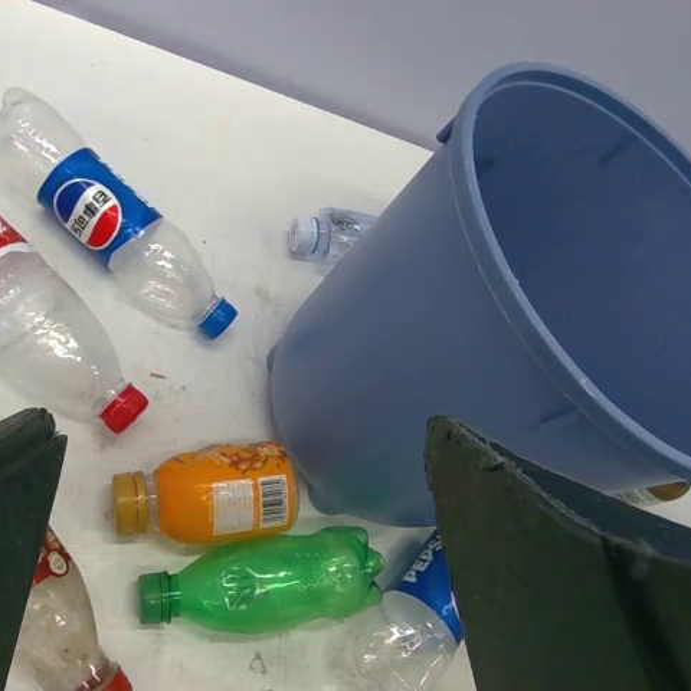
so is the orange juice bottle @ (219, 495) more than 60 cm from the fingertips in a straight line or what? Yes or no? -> no
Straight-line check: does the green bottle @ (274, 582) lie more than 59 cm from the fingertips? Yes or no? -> no
